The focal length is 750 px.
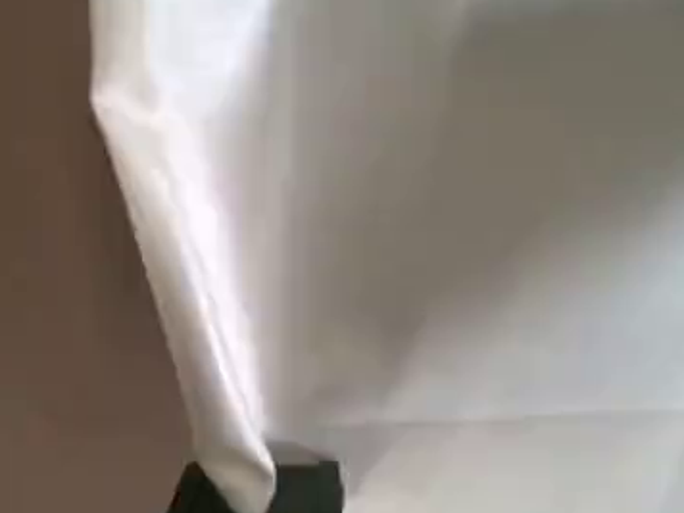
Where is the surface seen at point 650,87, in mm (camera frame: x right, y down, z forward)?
(56, -31, 138)

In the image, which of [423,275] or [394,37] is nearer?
[394,37]

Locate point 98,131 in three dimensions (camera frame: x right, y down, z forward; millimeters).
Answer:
(-49, -25, 149)

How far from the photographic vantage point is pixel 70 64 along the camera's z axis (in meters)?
0.140

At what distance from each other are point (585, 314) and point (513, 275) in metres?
0.019

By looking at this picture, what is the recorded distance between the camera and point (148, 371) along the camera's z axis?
0.193 meters

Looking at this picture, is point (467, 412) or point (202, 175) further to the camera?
point (467, 412)

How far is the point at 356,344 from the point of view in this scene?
174 mm

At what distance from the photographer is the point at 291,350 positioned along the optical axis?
0.174m

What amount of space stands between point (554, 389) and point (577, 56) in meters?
0.080

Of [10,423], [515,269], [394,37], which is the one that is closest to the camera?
[394,37]

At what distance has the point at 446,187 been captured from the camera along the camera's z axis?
152 millimetres

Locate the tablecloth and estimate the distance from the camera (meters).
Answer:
[554, 185], 0.149 meters

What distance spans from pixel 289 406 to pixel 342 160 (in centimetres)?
6.5

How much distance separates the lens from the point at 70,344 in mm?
191

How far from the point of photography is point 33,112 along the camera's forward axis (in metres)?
0.148

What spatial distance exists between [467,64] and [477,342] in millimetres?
65

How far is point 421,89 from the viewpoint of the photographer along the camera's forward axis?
0.141 m
